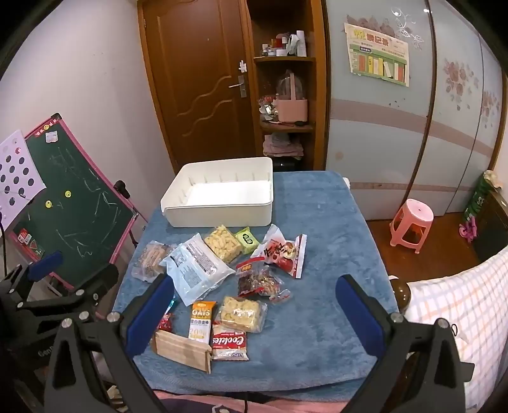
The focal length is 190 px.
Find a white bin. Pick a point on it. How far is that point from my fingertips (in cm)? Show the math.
Where the fingertips would meet: at (256, 272), depth ~ 12.9 cm
White bin: at (230, 192), depth ~ 64.0 cm
Forward = object depth - fingertip depth = 64.0 - 12.9 = 51.1 cm
Right of the fingertips ~ -8.2 cm
Down from the fingertips ~ -12.3 cm
Total distance = sqrt(forward**2 + right**2 + down**2) = sqrt(51.1**2 + (-8.2)**2 + (-12.3)**2) = 53.2 cm
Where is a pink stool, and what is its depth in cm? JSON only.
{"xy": [415, 215], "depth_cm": 95.7}
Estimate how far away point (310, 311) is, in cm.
33.7
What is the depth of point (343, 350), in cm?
26.7
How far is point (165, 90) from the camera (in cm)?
127.2
